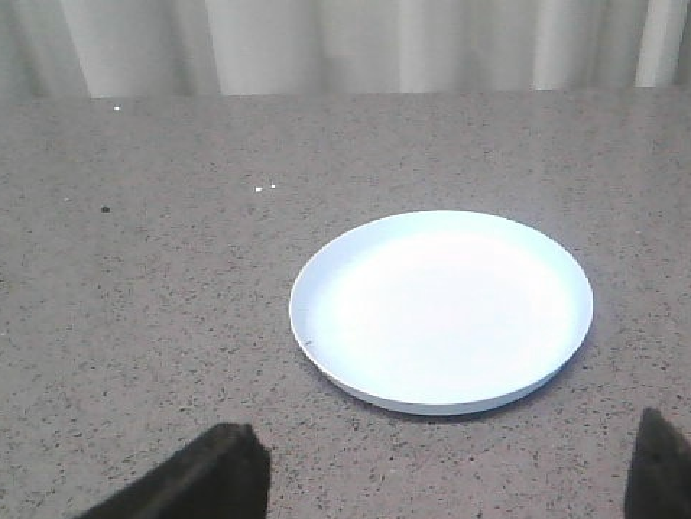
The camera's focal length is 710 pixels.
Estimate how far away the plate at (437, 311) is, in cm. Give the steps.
True size ≈ 17.9 cm
Edges: (289, 312), (591, 312)
Apparent size = 591 - 289 = 302 px
Depth = focal length * true size / apparent size = 710 * 17.9 / 302 = 42.1 cm
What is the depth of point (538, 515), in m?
0.335
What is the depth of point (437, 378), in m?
0.402
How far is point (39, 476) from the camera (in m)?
0.356
